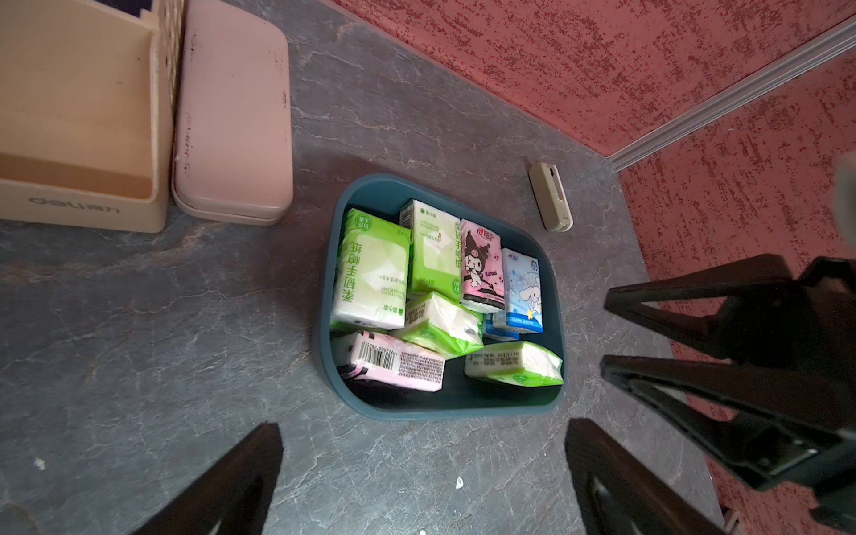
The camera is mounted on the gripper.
Which direction on screen, down or up, brings the dark teal storage box at x=379, y=194 to the green packet at x=444, y=327?
down
Which direction, right or left, would a robot push the pink case at x=233, y=170 to get it to the green packet at x=444, y=327?
right
On the image's horizontal axis, does the pink case at x=233, y=170 fall left or right of the dark teal storage box at x=379, y=194?
left
Is the green packet at x=444, y=327 narrow enough to go between the gripper's fingers at their full opening of 0.02 m? Return a boolean.
false
For moving the pink case at x=233, y=170 to the green packet at x=444, y=327, state the direction in the image: up or down.
down
